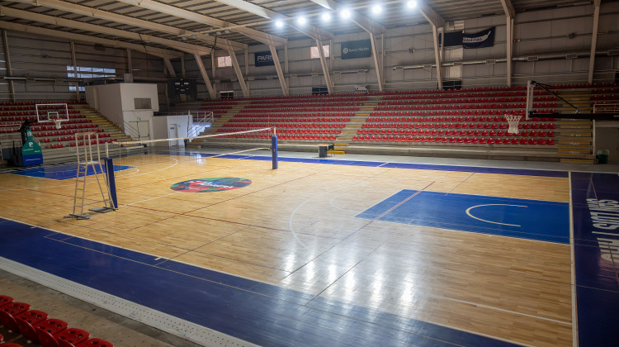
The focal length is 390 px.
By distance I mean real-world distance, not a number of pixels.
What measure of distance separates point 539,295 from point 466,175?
32.6ft

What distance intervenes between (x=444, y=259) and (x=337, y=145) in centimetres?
1678

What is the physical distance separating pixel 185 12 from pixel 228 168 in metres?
9.13

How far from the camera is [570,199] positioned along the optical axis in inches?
424

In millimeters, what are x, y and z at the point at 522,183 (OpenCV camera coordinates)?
(7086, 344, 12977)

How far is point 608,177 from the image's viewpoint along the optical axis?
13.8 metres

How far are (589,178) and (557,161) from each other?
14.3ft

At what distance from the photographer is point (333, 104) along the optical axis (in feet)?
89.5

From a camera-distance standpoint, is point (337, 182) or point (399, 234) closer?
point (399, 234)

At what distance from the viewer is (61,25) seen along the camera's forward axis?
21891mm

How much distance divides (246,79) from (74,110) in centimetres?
1255

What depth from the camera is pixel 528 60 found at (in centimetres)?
2181

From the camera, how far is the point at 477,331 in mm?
4453

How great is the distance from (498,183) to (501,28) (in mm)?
13648

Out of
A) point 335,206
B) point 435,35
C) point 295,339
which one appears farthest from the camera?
point 435,35

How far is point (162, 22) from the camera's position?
2359 cm

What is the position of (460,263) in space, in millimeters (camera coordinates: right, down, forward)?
(2496, 1498, 6449)

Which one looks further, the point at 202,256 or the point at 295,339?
the point at 202,256

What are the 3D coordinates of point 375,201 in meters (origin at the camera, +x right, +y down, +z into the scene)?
(1.86, 0.78, 11.01)

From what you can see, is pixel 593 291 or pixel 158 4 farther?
pixel 158 4

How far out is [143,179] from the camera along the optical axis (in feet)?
49.8

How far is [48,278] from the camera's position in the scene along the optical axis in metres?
6.12

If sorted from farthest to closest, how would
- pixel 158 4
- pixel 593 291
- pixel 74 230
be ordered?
pixel 158 4
pixel 74 230
pixel 593 291
